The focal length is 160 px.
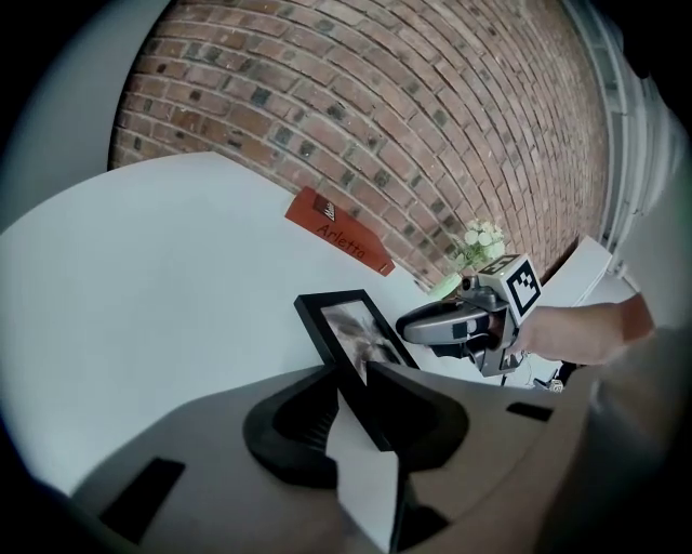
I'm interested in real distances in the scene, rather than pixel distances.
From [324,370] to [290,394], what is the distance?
0.04 m

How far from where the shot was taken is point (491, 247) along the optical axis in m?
0.39

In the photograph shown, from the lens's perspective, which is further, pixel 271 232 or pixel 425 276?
pixel 425 276

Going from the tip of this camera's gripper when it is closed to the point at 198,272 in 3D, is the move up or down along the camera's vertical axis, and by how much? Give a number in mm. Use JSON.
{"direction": "up", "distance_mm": 59}

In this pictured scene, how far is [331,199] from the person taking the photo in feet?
1.35

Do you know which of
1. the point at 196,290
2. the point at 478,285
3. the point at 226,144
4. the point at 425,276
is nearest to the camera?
the point at 196,290

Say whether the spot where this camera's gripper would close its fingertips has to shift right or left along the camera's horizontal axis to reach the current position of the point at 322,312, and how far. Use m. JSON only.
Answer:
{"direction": "left", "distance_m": 0.033}

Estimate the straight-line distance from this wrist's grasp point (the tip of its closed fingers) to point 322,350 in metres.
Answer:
0.04

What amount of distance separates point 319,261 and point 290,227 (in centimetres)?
8.0

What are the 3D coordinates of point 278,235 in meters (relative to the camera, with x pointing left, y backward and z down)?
(0.101, -0.223, -0.063)

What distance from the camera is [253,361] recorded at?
0.10 meters

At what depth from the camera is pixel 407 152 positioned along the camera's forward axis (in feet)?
1.13

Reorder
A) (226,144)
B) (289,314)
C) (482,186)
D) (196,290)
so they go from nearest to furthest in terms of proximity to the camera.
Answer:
(196,290) < (289,314) < (226,144) < (482,186)

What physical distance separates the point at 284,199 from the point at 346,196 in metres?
0.17

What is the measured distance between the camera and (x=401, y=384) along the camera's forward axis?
0.07 meters

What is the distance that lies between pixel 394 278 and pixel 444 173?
0.34 m

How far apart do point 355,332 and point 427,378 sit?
0.335 ft

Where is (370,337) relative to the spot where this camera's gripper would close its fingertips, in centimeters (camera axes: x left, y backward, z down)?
(-1.8, -6.9, 1.3)

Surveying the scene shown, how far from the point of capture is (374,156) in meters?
0.35

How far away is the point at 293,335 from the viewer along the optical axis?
0.447 feet

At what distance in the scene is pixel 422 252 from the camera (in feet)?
1.82

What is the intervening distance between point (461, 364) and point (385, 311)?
29.2 cm

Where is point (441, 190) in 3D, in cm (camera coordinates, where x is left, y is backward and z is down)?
(-28.1, -41.6, -26.3)

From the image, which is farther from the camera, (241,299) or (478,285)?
(478,285)

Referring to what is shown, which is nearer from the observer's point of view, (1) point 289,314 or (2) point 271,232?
(1) point 289,314

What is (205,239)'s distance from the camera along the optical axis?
135 mm

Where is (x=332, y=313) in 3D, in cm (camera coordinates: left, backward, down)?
(1.6, -16.7, 3.6)
